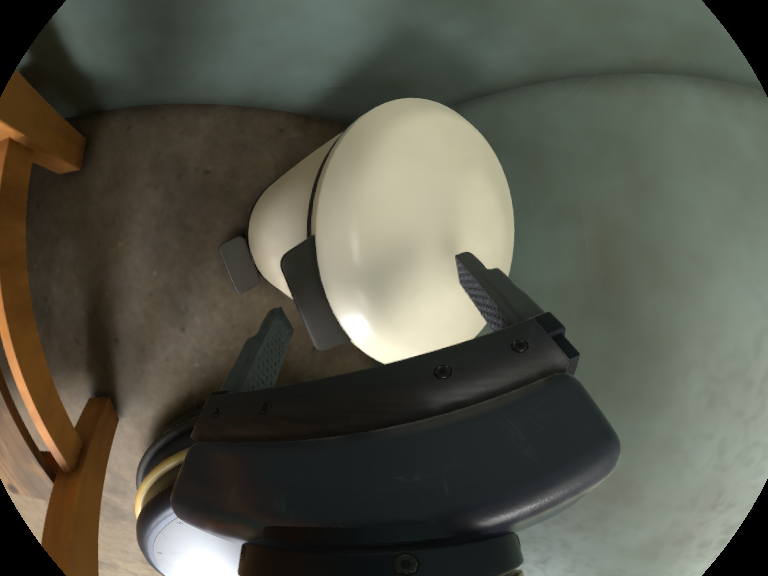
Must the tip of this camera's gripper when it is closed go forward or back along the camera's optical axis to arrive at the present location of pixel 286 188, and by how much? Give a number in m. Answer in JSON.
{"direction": "forward", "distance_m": 0.073}

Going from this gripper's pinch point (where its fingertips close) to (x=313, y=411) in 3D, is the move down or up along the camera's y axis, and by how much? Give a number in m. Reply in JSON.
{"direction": "down", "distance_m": 0.027}

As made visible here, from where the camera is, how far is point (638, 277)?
0.204m

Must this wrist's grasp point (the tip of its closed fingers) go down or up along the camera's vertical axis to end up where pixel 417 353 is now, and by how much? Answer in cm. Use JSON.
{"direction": "down", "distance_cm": 4.8}

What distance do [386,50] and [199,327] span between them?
54.5cm

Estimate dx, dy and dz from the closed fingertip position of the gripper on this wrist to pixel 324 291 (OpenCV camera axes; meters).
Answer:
(-0.028, -0.002, 0.004)

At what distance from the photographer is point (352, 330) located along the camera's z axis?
17.3 cm

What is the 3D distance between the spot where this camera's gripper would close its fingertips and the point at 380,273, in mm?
15

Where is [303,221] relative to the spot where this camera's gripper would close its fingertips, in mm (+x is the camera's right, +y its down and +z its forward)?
(-48, -51, 17)

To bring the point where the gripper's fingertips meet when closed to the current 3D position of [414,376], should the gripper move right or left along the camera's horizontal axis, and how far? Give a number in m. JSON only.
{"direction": "right", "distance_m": 0.017}

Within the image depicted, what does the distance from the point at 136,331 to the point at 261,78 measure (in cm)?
48.6

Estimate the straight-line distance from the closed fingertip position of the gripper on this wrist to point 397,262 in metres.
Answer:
0.027

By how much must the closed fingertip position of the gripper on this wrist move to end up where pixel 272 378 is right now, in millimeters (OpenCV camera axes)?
(-49, 43, -36)

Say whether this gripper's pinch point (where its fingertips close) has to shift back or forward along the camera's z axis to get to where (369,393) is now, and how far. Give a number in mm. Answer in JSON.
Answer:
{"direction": "back", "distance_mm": 96}

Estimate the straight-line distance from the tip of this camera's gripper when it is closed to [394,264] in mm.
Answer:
25

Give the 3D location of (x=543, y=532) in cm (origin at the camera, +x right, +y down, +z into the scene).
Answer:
(31.3, 48.1, 27.1)

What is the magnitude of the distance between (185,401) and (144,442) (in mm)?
172

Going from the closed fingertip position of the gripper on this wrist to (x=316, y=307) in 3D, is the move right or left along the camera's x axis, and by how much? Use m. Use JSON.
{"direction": "left", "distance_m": 0.033}

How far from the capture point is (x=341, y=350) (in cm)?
60.2

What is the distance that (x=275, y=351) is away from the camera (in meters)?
0.132
